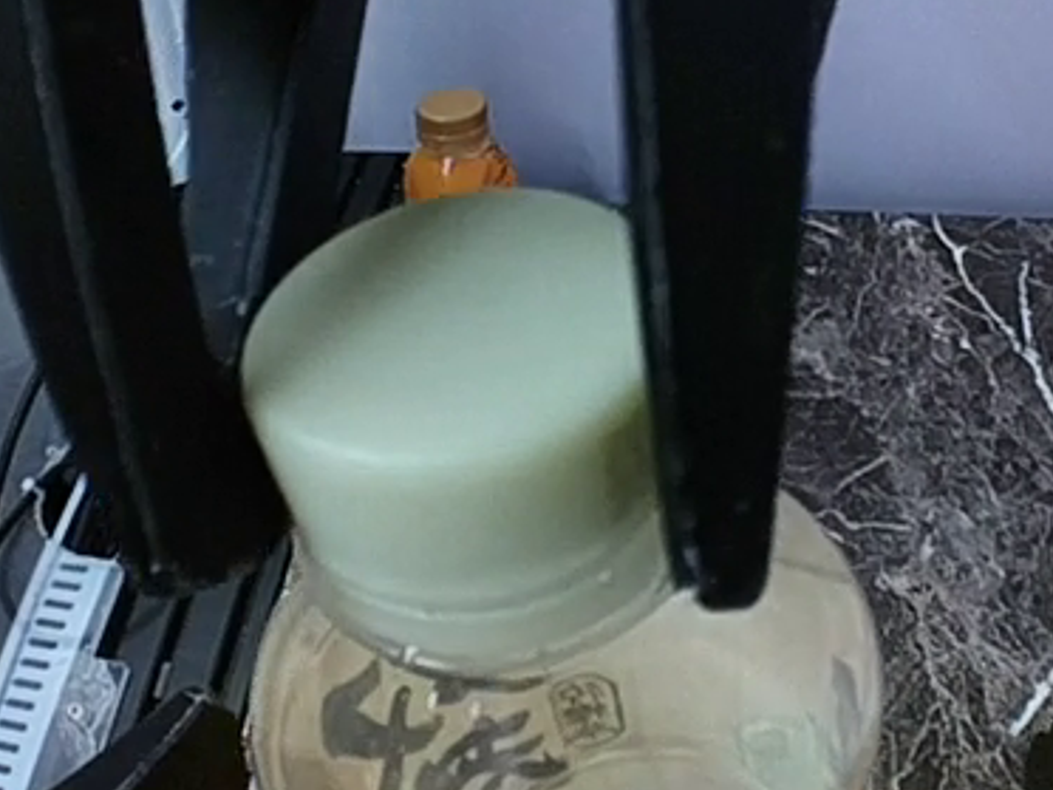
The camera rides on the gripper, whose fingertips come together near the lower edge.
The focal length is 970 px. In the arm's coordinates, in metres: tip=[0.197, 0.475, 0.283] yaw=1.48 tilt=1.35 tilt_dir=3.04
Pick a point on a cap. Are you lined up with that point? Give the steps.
Cap: pixel (442, 366)
Spot straight below the gripper: (641, 761)
Gap right in the picture: about -0.013 m
Gap up in the picture: about -0.002 m
Picture right, in the arm's axes = (cos(yaw), sin(yaw)) = (cos(1.48), sin(1.48)) = (0.091, 0.996)
Picture up, in the arm's axes = (-sin(yaw), cos(yaw)) = (-0.996, 0.091)
Move = gap right * picture right + gap up * picture up = -0.013 * (0.091, 0.996) + (-0.002) * (-0.996, 0.091) = (0.001, -0.013) m
Target = tip + move = (0.197, 0.475) + (0.001, -0.013) = (0.198, 0.462) m
Distance to move = sqrt(0.001^2 + (-0.013)^2) = 0.013 m
Lined up (within 0.02 m)? 0.013 < 0.02, so yes
